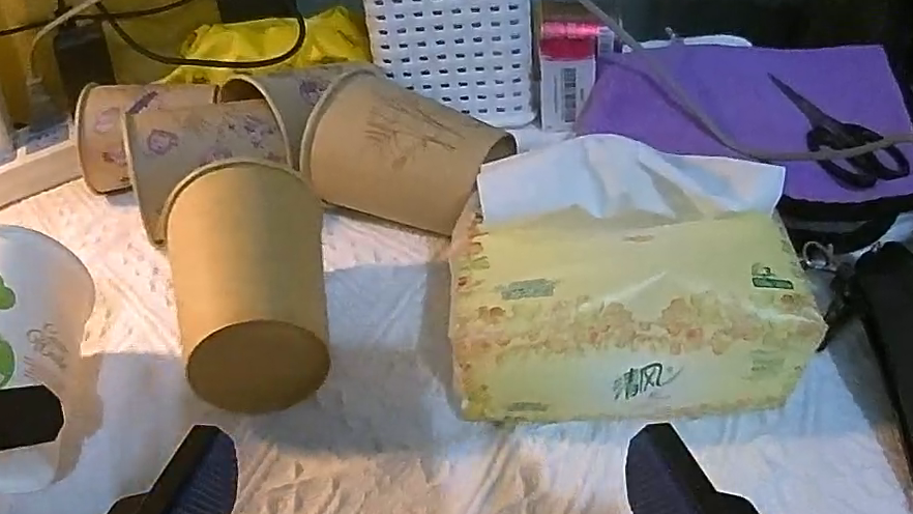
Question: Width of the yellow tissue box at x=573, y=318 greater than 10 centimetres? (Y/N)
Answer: N.

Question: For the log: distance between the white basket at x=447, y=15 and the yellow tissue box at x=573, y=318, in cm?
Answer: 22.6 centimetres.

